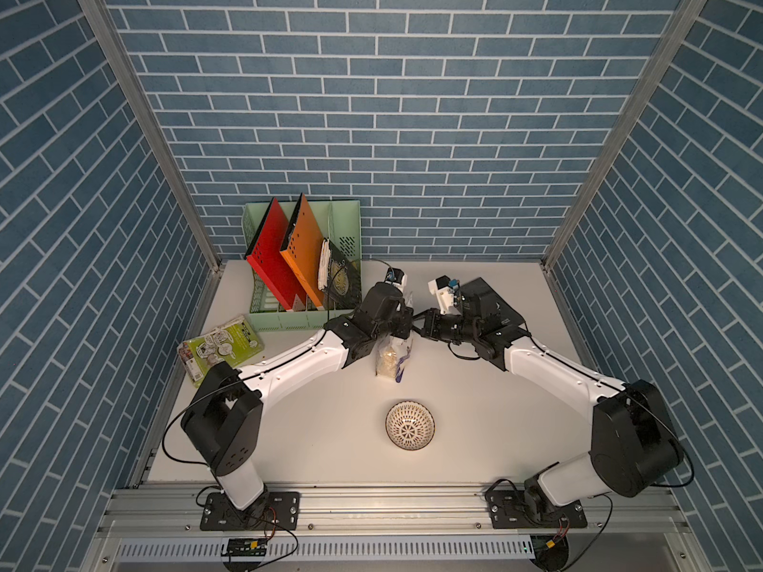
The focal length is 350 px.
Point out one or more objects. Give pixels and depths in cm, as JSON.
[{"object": "aluminium mounting rail", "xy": [613, 512], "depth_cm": 69.3}, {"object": "red perforated divider", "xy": [263, 251], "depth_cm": 86.5}, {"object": "mint green file crate", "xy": [338, 221], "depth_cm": 105.6}]
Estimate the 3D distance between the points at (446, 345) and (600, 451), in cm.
34.3
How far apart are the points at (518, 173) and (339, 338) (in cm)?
75.9
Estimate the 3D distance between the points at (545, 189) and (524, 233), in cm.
17.4
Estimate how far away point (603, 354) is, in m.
1.004
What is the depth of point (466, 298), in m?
0.689
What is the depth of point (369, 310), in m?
0.640
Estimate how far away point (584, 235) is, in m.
1.084
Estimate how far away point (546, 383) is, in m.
0.556
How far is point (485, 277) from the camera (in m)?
1.200
